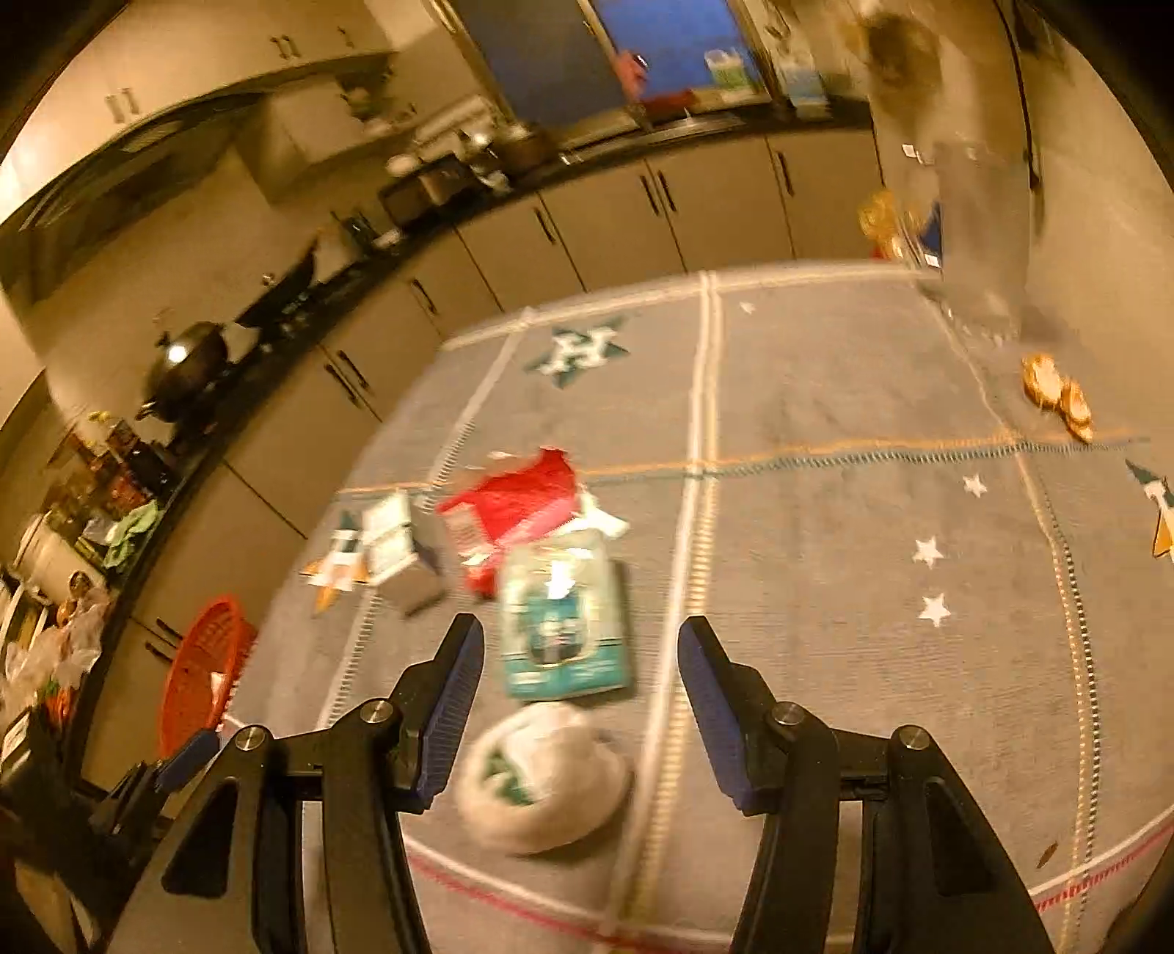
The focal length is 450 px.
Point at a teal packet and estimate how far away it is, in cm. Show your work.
Location: (562, 624)
Endpoints: (499, 623), (626, 604)
Size in pixels = √((626 − 499)² + (623 − 604)²) = 128 px
True size ≈ 6.0 cm
Distance = focal length × true size ÷ size in pixels = 450 × 6.0 ÷ 128 = 21.1 cm
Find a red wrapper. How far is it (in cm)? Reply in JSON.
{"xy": [518, 503], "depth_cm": 26.9}
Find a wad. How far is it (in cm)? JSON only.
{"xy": [544, 778], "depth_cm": 12.4}
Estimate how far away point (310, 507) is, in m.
0.937
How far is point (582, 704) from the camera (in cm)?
19.2
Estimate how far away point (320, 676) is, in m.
0.257
